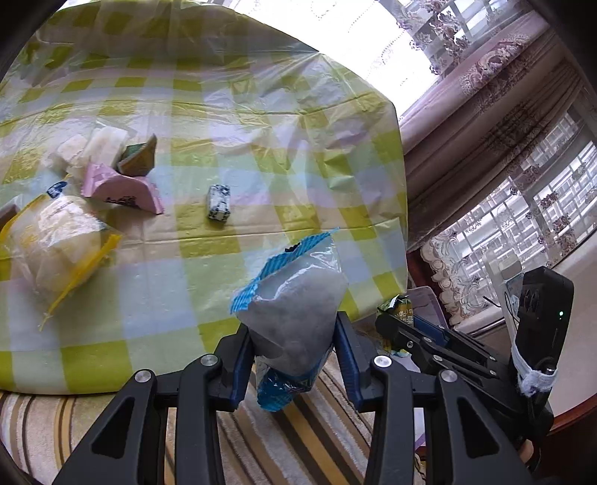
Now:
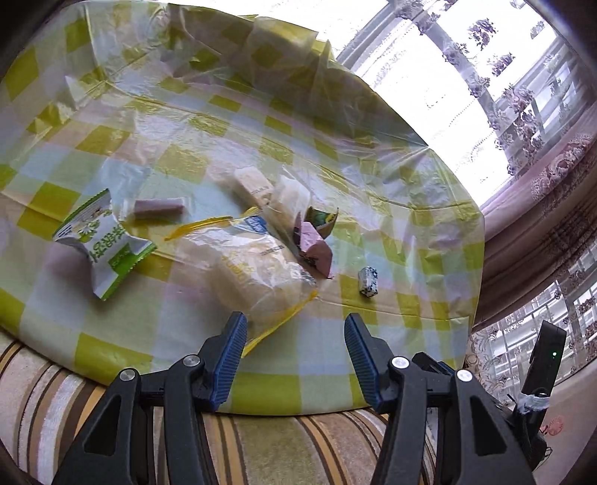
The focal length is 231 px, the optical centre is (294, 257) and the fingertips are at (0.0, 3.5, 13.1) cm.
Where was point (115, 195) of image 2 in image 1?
out of view
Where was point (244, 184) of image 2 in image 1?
[64, 156]
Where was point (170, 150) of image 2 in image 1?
[16, 159]
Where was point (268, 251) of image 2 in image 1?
[54, 212]
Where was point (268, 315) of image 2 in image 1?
[50, 281]
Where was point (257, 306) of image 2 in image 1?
[39, 275]
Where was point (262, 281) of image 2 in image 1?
[40, 247]
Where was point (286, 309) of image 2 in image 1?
[71, 268]
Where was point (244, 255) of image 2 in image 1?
[33, 227]
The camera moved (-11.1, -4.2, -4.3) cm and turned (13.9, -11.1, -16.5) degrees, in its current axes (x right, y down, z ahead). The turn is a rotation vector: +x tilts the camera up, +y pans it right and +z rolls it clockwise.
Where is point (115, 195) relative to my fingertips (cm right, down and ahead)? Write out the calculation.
In image 1: out of view, so can't triangulate
Depth ~ 15.5 cm
Right of the camera ~ -16.0 cm
Down from the camera ~ -5.6 cm
Offset = (right, down, depth) - fingertips = (-16.0, -5.6, 15.5) - (0.0, 3.5, 13.1) = (-16.0, -9.1, 2.4) cm
Between the fingers? no
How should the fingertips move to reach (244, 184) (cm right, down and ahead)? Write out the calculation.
In image 1: (64, 156)
Lens distortion: too large to triangulate
Depth ~ 22.6 cm
Right of the camera ~ -5.2 cm
Down from the camera ~ -7.6 cm
Offset = (right, down, depth) - fingertips = (-5.2, -7.6, 22.6) - (0.0, 3.5, 13.1) = (-5.2, -11.1, 9.5) cm
Between the fingers? no
